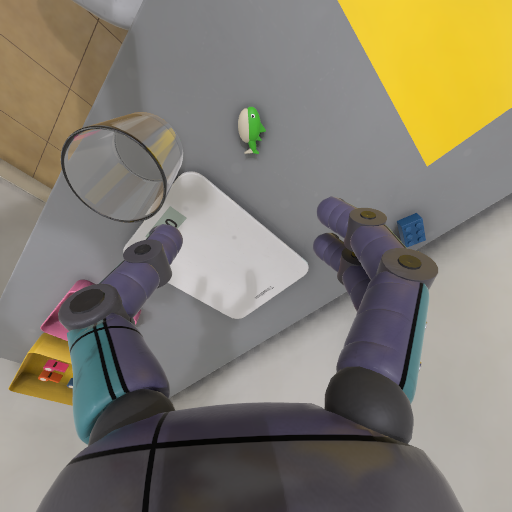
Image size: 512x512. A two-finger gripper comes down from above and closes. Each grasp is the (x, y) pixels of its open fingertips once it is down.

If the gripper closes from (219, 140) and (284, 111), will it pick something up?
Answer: Yes

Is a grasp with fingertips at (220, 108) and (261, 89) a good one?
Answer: No

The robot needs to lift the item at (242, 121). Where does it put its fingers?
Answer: [[230, 137], [275, 123]]

